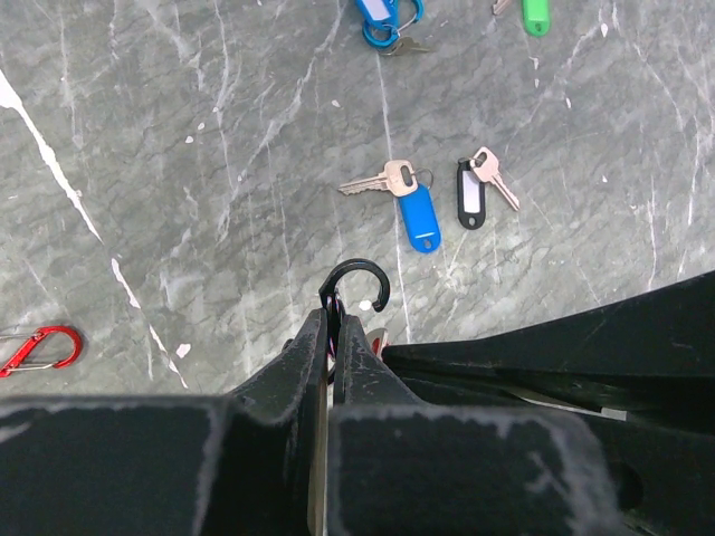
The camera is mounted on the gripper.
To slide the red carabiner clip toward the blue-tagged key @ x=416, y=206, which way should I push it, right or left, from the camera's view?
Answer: Right
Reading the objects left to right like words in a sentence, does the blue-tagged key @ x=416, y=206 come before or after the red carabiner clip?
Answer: After
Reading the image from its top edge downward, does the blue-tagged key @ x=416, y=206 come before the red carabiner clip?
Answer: Yes
